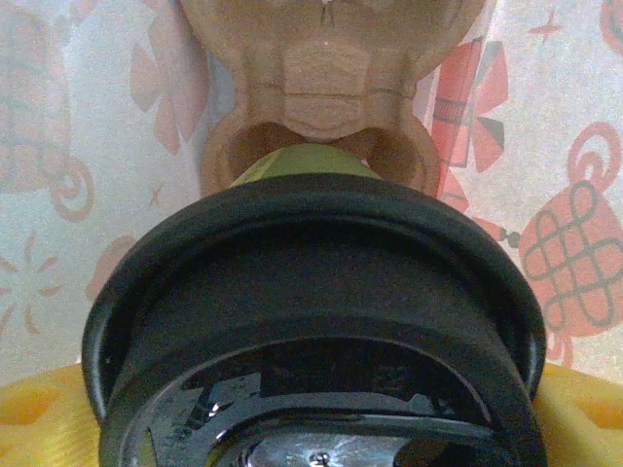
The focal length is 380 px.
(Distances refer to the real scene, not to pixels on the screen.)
Q1. How distant is the point at column 497, row 264 from the point at column 486, row 420?
A1. 25 mm

Q2. How far away from the viewer does the point at column 327, row 216 sit?
A2. 63 mm

Q3. What's the length of the vector from the point at column 244, row 38 to the point at column 538, row 402?
A3. 124 mm

Q4. distance camera the point at column 497, row 264
A4. 64 mm

Q5. How far off is the point at column 486, row 420 from whoever took this picture?
A5. 60 mm

Q6. How much is the distance from the point at column 84, row 380 to the point at column 327, row 216?
A6. 53 mm

Q7. Tell me the distance from the camera to the point at column 84, row 380.
A7. 68 mm

